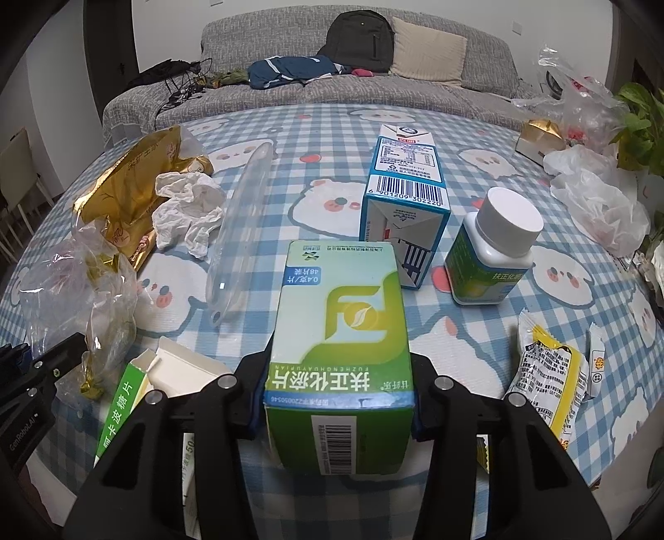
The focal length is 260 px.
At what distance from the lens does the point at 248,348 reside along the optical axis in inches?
5.18

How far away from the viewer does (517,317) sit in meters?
0.144

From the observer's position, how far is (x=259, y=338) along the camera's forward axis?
136 mm

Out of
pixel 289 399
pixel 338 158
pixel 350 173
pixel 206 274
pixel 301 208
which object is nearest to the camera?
pixel 289 399

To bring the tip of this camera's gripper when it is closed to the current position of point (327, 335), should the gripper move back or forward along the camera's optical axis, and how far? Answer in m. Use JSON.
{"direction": "back", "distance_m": 0.042}

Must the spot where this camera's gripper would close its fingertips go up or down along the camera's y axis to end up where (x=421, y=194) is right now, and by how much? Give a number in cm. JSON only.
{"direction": "up", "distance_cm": 7.3}

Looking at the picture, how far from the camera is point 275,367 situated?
7.9 cm

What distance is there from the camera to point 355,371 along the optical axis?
0.078 meters

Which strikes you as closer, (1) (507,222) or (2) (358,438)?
(2) (358,438)

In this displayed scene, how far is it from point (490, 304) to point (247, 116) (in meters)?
0.462

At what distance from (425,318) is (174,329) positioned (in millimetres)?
156

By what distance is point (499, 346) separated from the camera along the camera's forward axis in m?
0.132

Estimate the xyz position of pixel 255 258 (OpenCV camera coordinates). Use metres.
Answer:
(-0.058, -0.009, 0.172)

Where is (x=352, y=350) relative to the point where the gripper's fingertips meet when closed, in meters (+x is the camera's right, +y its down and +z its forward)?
(0.004, -0.010, -0.046)

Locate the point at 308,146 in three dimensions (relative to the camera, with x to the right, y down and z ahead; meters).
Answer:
(-0.037, -0.153, 0.287)

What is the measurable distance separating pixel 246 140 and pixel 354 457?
364mm

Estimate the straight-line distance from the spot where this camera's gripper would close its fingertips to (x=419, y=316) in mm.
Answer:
52

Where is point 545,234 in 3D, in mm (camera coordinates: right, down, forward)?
(217, -38, 202)

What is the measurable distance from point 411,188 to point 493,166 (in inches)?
10.42

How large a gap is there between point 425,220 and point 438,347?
7.1 centimetres

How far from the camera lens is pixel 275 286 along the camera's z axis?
0.518ft

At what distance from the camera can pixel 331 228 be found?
192 mm

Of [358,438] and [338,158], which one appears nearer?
[358,438]

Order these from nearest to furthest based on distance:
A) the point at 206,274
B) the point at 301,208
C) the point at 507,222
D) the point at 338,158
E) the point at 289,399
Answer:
the point at 289,399
the point at 507,222
the point at 206,274
the point at 301,208
the point at 338,158

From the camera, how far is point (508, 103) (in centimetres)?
100.2

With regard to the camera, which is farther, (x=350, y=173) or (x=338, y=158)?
(x=338, y=158)

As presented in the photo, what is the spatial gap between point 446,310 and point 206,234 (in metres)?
0.176
